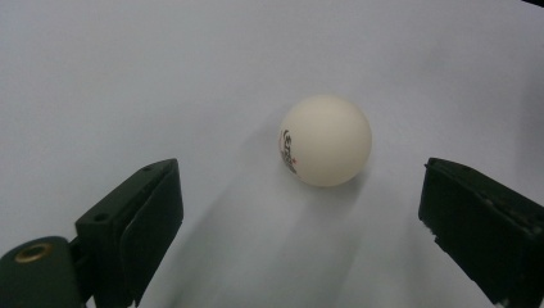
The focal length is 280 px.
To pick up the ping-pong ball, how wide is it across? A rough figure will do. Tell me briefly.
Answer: The estimated width of the ping-pong ball is 4 centimeters.
